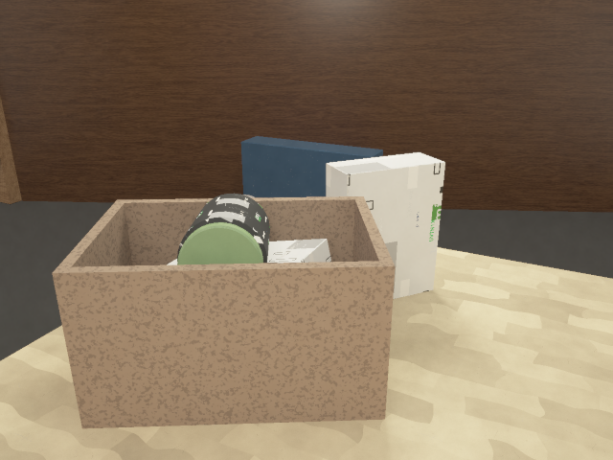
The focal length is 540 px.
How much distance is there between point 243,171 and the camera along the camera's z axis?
8.721 ft

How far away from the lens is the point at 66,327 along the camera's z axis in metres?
0.49

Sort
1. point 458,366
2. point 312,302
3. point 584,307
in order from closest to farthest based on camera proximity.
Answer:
1. point 312,302
2. point 458,366
3. point 584,307

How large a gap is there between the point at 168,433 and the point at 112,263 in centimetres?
19.3

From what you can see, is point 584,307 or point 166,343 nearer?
point 166,343

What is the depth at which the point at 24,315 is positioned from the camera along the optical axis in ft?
6.74

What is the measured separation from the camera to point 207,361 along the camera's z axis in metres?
0.51

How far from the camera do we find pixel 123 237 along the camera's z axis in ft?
2.10

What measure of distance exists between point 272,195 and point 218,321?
7.057 ft

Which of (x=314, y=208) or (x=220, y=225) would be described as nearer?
(x=220, y=225)

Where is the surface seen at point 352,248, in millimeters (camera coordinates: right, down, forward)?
(58, 23, 681)

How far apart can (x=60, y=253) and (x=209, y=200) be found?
2208 mm

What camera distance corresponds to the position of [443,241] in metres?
2.71

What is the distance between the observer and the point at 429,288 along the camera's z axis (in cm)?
79.6

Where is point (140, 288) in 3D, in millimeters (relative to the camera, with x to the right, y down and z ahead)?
(-147, 52, 480)

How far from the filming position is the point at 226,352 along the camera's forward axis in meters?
0.51

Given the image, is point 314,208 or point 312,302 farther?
point 314,208

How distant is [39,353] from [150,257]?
17.3 centimetres

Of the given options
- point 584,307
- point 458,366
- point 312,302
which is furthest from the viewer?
point 584,307

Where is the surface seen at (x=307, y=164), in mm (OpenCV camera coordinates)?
(7, -300, 2484)

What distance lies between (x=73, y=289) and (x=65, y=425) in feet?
0.52

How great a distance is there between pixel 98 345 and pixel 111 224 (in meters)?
0.15

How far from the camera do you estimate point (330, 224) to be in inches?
26.28
